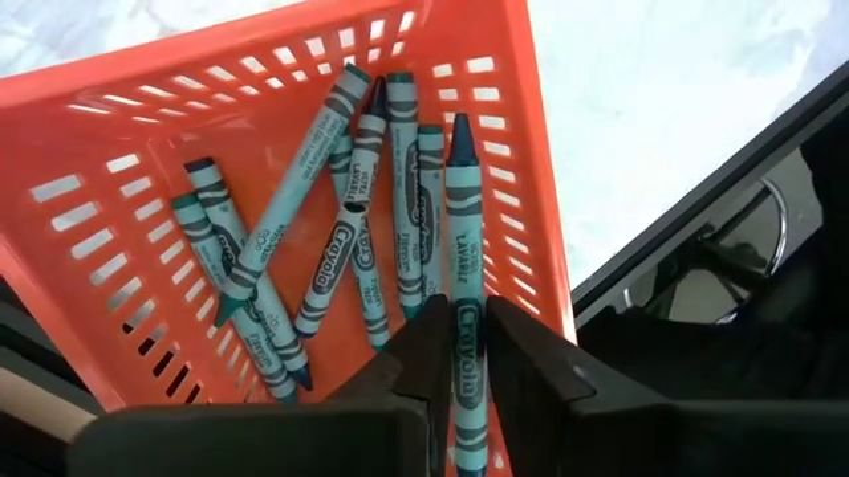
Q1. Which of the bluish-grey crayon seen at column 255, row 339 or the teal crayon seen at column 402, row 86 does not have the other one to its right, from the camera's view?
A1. the teal crayon

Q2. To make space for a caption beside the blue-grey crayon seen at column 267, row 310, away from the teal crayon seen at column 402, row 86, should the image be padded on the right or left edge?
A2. left

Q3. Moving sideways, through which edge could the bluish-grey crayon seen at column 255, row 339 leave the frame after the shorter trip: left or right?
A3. left

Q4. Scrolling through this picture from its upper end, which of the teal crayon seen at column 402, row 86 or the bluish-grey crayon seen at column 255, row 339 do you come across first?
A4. the teal crayon

